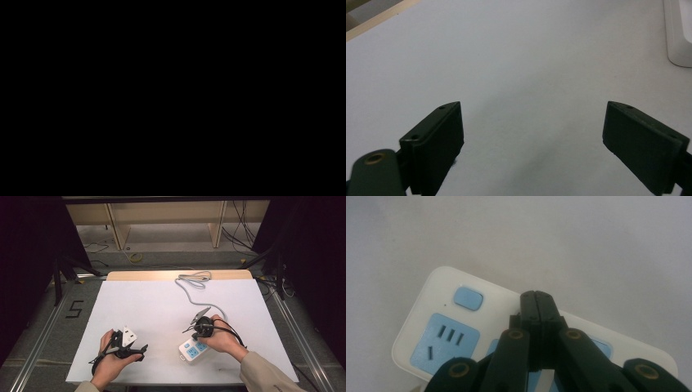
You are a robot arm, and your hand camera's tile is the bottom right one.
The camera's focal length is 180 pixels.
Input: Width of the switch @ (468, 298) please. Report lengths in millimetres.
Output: roughly 12 mm
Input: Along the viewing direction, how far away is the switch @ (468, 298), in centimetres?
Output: roughly 11.4 cm
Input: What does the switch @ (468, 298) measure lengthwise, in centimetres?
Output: roughly 1.9 cm
